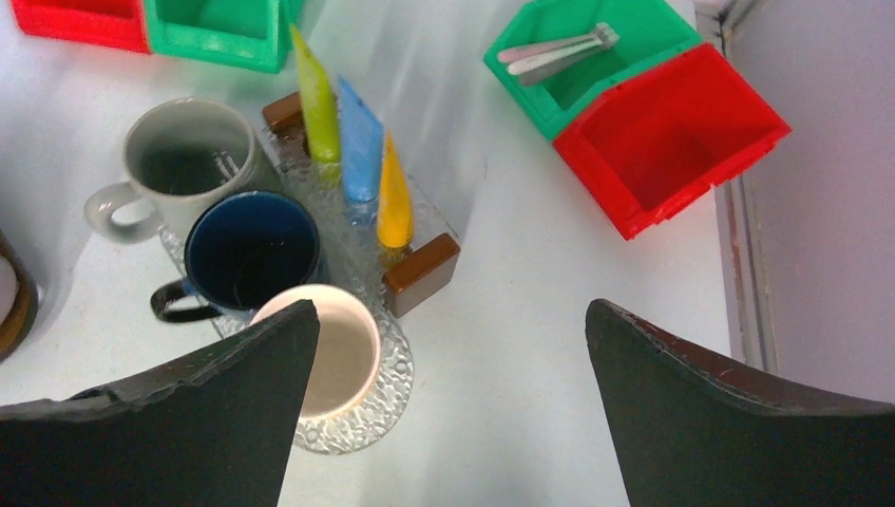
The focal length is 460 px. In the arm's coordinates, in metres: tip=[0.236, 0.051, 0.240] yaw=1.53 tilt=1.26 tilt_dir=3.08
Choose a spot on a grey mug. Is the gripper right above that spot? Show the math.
Grey mug: pixel (196, 161)
Where the gripper would land: (432, 382)
Gap right in the picture ≈ -0.207 m
Gap up in the picture ≈ 0.177 m
Picture right, in the arm's axes = (cos(yaw), sin(yaw)) = (cos(1.53), sin(1.53)) = (0.041, 0.999)
Picture up, in the arm's axes = (-sin(yaw), cos(yaw)) = (-0.999, 0.041)
Move = gap right × picture right + gap up × picture up = -0.207 × (0.041, 0.999) + 0.177 × (-0.999, 0.041) = (-0.185, -0.200) m
Goal = tip + move = (0.236, 0.051) + (-0.185, -0.200) = (0.051, -0.149) m
Length of the move = √((-0.185)² + (-0.200)²) = 0.272 m
Lined up (within 0.02 m)? 0.272 ≥ 0.02, so no
